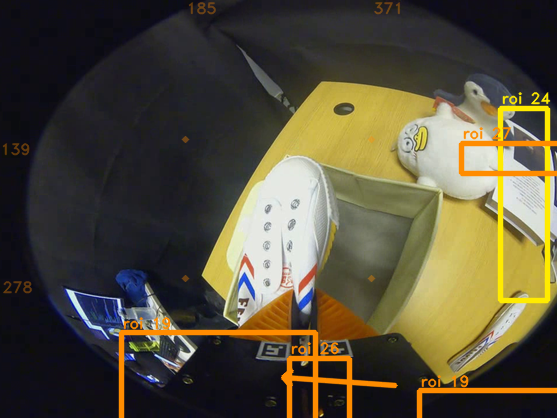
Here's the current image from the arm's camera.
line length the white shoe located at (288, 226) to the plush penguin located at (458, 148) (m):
0.28
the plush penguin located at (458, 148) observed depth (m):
0.17
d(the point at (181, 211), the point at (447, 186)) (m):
0.94
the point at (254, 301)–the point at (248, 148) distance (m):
0.88
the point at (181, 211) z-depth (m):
0.81
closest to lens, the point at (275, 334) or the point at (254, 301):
point at (275, 334)
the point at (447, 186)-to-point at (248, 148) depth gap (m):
0.69
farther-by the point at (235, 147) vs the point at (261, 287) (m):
0.71
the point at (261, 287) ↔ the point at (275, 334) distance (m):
0.06
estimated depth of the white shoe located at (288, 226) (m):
0.14
